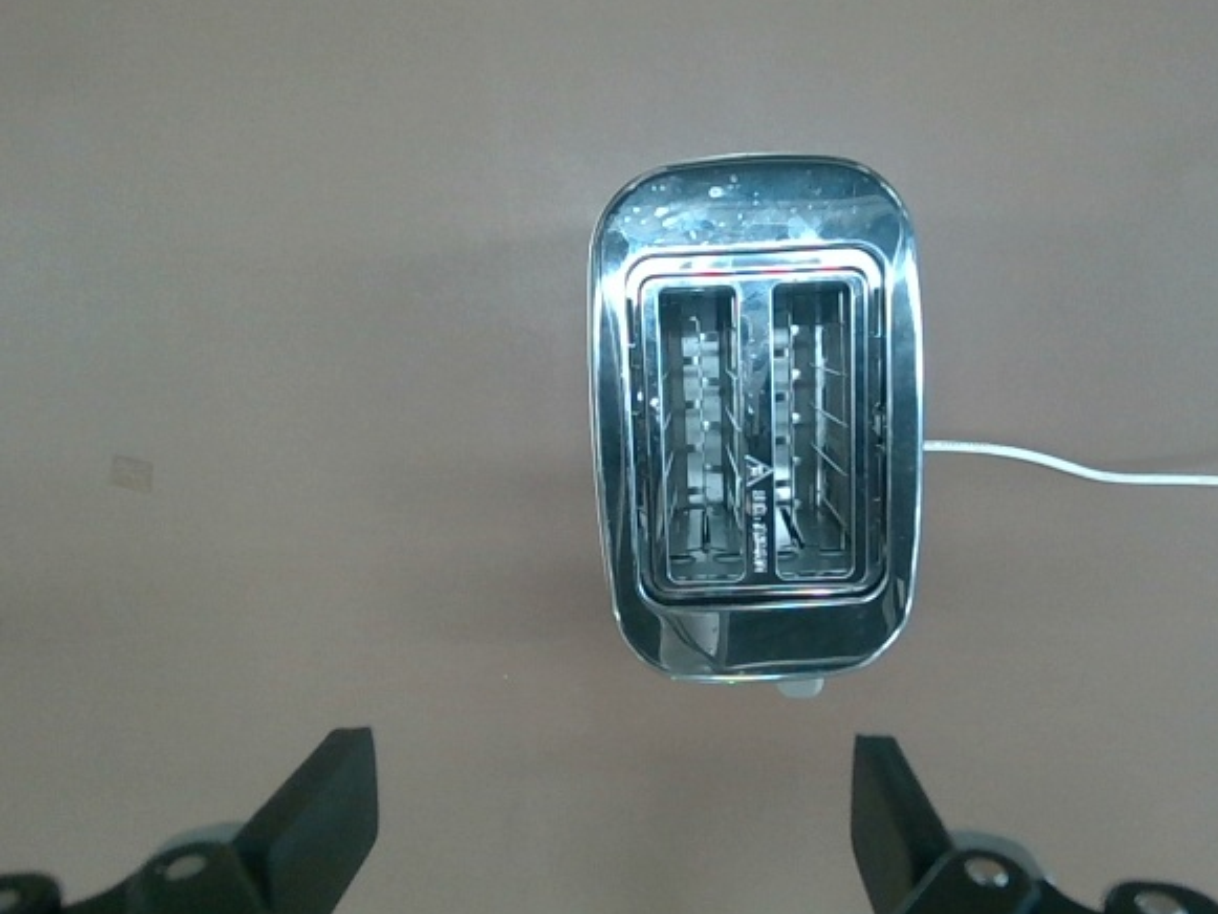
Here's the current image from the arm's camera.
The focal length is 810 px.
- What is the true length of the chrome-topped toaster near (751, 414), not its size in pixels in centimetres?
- Roughly 24.7 centimetres
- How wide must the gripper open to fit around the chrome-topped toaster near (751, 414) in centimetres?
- Roughly 15.4 centimetres
